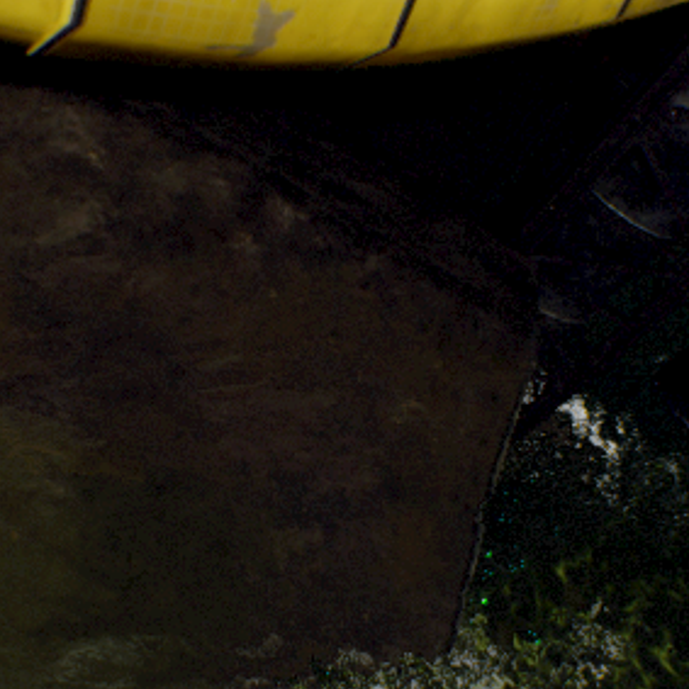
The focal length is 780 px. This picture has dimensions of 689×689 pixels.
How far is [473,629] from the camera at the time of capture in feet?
27.9

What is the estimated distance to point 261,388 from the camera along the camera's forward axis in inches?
58.3

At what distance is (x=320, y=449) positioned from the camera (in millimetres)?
1488

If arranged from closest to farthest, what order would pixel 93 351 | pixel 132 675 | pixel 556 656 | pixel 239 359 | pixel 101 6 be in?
pixel 101 6 → pixel 132 675 → pixel 93 351 → pixel 239 359 → pixel 556 656

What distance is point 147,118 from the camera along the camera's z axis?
5.02 ft

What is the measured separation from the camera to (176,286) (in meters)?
1.47

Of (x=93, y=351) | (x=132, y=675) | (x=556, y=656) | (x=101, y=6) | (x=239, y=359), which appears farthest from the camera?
(x=556, y=656)

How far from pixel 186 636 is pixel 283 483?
1.09 ft

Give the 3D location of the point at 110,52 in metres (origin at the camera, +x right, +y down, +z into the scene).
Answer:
(-0.32, -0.39, 1.09)

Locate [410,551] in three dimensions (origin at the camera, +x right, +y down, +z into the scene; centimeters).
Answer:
(13, 41, 150)

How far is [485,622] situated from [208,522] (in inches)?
318

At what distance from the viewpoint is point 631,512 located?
35.8ft

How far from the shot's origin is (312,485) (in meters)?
1.46

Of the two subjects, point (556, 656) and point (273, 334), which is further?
point (556, 656)

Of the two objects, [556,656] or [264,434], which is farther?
[556,656]

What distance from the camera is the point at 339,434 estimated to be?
152cm

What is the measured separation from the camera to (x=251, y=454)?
1428 millimetres

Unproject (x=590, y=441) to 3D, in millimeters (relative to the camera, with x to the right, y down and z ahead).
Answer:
(1721, 711, 5527)

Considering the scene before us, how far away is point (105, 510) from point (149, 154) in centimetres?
68

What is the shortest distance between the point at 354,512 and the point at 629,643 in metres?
9.49

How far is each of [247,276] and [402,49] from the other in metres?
0.50

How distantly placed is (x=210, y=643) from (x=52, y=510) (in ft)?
1.11

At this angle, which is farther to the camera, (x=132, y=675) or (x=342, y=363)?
(x=342, y=363)
